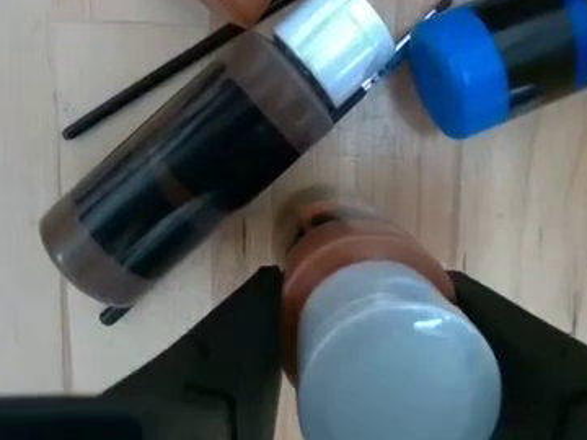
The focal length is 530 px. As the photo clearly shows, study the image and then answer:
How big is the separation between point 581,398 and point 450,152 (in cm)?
11.1

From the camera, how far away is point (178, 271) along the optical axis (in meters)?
0.16

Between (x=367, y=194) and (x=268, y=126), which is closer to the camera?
(x=268, y=126)

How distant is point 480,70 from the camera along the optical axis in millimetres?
126

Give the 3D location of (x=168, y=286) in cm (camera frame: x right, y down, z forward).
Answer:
(-3.8, 2.0, 16.5)

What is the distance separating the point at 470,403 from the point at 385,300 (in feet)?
0.06

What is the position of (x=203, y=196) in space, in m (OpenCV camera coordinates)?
(-0.022, -0.006, 0.128)

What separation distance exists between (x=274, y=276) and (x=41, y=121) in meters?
0.09

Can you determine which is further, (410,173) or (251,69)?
(410,173)

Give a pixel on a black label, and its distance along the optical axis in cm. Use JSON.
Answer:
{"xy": [573, 18], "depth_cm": 12.6}

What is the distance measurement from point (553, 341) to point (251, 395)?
0.04 m

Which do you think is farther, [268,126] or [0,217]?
[0,217]

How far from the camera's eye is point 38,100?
152mm

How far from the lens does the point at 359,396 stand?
6.7 centimetres

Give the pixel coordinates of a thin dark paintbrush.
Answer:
[229, 33]

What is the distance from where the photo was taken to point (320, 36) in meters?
0.12

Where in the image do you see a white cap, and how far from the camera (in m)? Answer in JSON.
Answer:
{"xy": [379, 333], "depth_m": 0.067}

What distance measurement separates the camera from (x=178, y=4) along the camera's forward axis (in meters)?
0.15

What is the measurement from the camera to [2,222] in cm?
15.8

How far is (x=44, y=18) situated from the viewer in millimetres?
148
